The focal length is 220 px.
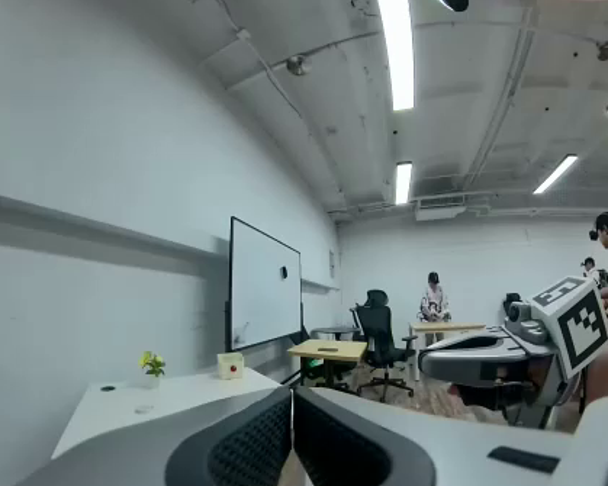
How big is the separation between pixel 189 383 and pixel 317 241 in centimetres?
332.3

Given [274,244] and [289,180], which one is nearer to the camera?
[274,244]

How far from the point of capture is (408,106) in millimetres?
1952

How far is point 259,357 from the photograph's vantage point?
196.1 cm

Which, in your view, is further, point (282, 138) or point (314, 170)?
point (314, 170)

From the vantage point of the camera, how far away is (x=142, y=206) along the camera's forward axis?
1.003 meters

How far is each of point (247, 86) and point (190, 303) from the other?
222.4 cm

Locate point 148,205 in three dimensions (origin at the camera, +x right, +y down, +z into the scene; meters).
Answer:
(-0.842, -0.230, 1.040)

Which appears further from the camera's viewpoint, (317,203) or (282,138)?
(317,203)

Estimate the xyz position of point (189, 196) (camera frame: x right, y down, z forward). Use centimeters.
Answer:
(-75.4, -32.6, 134.7)

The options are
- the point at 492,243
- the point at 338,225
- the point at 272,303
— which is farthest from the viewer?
the point at 338,225

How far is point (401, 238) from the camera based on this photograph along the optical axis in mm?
5100

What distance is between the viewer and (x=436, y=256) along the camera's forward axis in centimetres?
464.2

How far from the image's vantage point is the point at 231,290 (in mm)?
1352

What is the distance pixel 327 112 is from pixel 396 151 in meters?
1.498

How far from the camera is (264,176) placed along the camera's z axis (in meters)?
2.443

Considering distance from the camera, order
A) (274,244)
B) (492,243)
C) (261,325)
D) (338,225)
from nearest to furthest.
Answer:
(261,325) → (274,244) → (492,243) → (338,225)

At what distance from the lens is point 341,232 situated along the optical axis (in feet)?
18.911

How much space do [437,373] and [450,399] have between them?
274.0 cm

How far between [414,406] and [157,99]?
11.401 feet

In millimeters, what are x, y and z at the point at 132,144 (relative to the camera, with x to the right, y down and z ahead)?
(-923, -578, 976)

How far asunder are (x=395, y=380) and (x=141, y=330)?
2.814 m

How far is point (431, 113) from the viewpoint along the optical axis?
8.915 ft
